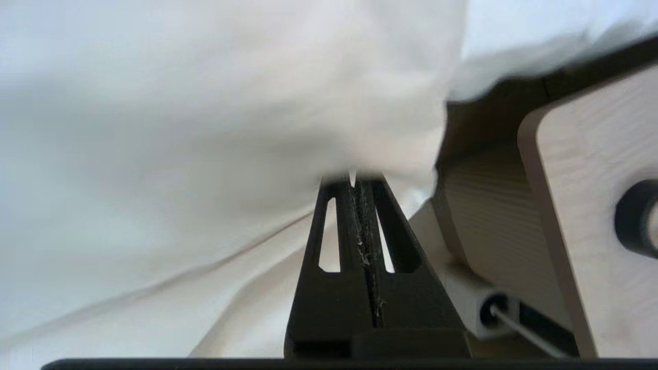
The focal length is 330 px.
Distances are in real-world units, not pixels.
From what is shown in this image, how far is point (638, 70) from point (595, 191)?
0.103m

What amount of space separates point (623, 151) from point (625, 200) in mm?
38

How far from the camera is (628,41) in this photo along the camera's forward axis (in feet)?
0.799

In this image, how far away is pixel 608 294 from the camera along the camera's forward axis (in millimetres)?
261

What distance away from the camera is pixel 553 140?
0.826ft

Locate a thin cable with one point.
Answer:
[524,329]

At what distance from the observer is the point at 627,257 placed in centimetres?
26.1

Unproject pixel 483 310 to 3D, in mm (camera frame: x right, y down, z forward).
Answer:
(332, 271, 719)

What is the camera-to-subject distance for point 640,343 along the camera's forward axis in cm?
27.0

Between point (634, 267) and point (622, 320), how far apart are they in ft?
0.145

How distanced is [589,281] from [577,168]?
3.57 inches

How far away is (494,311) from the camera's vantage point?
0.714 metres

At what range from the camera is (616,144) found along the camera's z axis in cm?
25.6

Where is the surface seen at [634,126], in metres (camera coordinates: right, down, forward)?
(0.236, -0.046, 0.257)

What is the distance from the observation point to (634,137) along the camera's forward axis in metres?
0.257
